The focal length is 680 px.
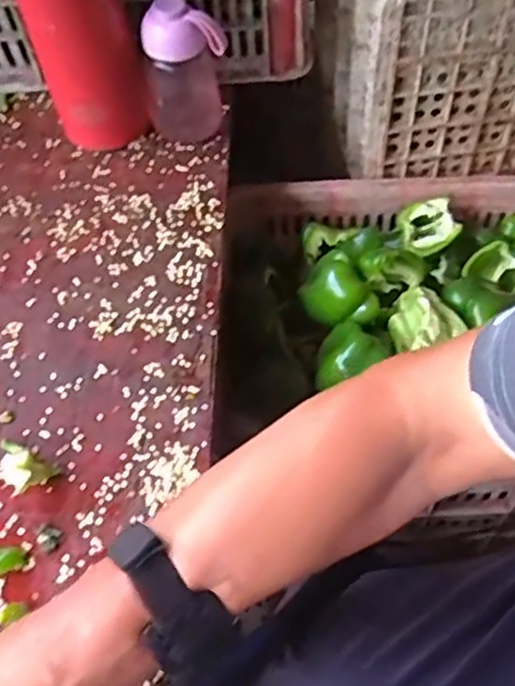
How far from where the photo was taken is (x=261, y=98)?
3.422 feet

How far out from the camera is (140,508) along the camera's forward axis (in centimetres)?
49.4

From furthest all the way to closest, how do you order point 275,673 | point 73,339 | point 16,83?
point 16,83, point 73,339, point 275,673

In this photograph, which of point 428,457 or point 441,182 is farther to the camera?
point 441,182

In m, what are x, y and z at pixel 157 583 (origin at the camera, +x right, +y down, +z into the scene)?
(-0.044, 0.108, 0.307)

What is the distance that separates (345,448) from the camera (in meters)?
0.309

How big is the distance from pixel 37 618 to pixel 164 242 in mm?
385

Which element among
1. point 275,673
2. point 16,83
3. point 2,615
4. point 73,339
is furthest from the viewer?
point 16,83

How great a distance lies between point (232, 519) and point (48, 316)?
0.339 m

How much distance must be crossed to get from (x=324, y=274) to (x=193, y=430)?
22.0cm

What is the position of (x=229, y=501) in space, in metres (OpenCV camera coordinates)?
(-0.013, 0.075, 0.320)

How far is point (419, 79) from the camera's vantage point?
0.683m

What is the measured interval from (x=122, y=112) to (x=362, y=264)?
282 mm

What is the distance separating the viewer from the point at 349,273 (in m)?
0.656

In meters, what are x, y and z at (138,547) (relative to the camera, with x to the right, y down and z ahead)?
(-0.054, 0.094, 0.314)

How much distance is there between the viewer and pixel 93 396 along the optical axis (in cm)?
54.9

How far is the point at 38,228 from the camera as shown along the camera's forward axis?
653 mm

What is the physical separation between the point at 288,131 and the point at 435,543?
793 millimetres

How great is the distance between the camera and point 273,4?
69.2cm

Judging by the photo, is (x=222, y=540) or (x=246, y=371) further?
(x=246, y=371)

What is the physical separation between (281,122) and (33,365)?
25.81 inches

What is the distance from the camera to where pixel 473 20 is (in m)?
0.643

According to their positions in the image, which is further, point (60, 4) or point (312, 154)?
point (312, 154)
